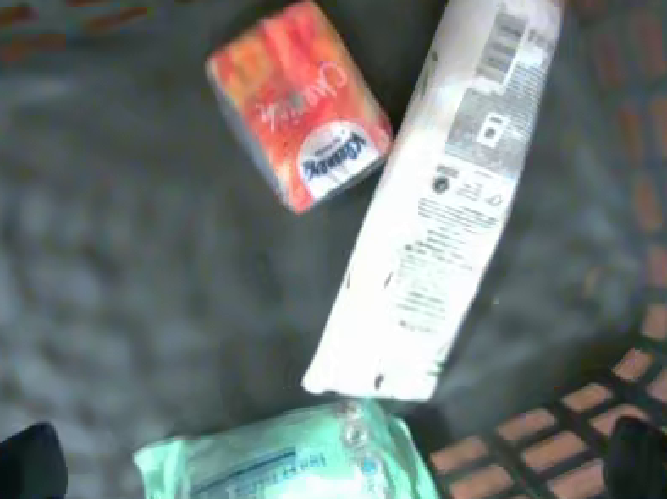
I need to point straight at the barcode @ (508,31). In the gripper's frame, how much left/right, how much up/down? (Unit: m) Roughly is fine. It's 0.07 m right and 0.06 m up in the gripper's frame.
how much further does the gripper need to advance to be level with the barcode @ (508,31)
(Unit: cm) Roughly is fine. Around 17 cm to go.
